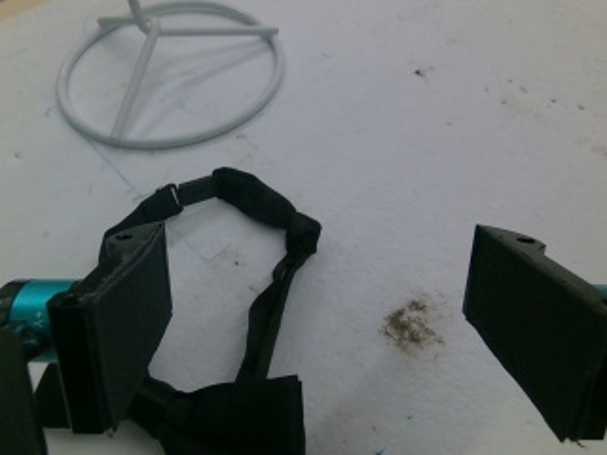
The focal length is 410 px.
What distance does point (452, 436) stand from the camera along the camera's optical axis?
0.145m

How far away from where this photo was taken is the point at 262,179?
0.205m

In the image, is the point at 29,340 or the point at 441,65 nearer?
the point at 29,340

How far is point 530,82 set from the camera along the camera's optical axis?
0.811 feet

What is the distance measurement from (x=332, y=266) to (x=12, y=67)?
245 millimetres

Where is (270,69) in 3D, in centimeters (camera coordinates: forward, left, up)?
(25.2, 2.1, 9.7)

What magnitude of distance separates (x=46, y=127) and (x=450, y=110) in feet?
0.745

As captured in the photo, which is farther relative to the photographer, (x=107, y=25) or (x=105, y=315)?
(x=107, y=25)

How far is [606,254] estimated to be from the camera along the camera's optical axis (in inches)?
7.29

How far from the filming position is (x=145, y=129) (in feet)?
0.732

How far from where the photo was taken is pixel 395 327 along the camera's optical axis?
0.544 feet

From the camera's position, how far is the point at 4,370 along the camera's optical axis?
0.173 feet

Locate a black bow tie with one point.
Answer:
(241, 402)

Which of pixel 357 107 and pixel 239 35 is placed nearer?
pixel 357 107

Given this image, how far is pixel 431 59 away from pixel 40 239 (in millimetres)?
241

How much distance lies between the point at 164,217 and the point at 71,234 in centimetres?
4.5

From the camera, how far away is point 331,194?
0.659 ft

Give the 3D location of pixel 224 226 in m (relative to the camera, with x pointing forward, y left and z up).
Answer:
(0.189, 0.037, 0.000)
